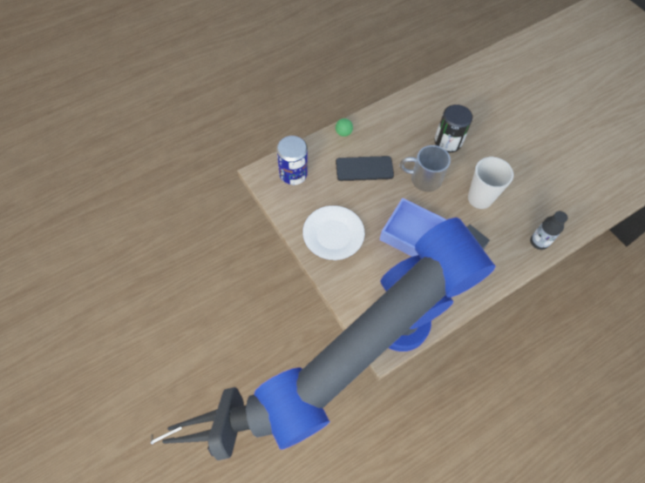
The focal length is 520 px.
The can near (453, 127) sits 1.28 m from the camera.
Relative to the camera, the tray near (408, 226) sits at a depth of 1.26 m.
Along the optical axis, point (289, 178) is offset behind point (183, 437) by 0.38 m.
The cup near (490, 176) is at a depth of 1.27 m.
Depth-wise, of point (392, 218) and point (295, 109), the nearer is point (392, 218).
